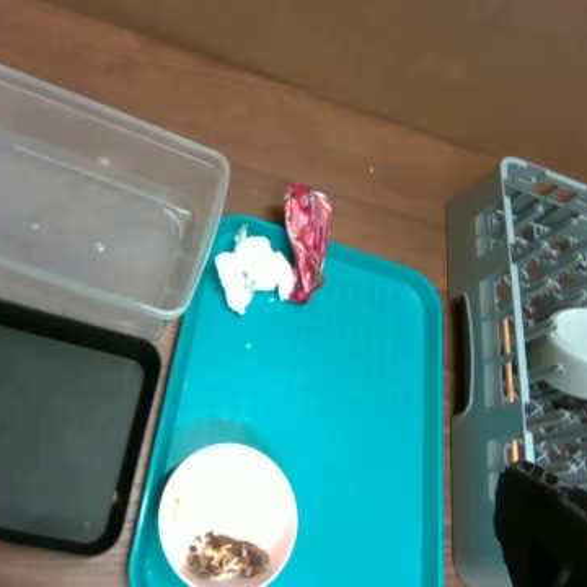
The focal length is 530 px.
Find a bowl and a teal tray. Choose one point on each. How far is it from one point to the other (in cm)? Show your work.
Bowl: at (229, 496), depth ~ 48.1 cm
Teal tray: at (307, 382), depth ~ 56.4 cm
Offset in the image plane ~ 12.1 cm
Depth offset = 56.4 - 48.1 = 8.3 cm
Total distance = sqrt(offset in the image plane**2 + depth offset**2) = sqrt(12.1**2 + 8.3**2) = 14.7 cm
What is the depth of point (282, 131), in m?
0.70
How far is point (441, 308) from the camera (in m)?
0.64
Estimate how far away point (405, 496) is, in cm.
55.1
